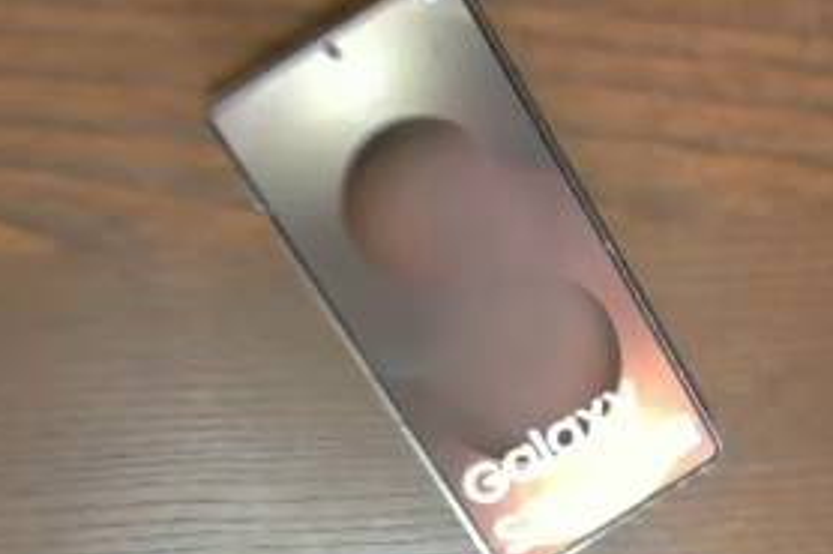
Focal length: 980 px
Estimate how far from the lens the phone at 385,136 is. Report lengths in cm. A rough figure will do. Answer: I'd say 26 centimeters.
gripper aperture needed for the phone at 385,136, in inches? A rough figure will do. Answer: Maybe 3 inches.
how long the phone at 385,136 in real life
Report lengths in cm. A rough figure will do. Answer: 16 centimeters end to end.
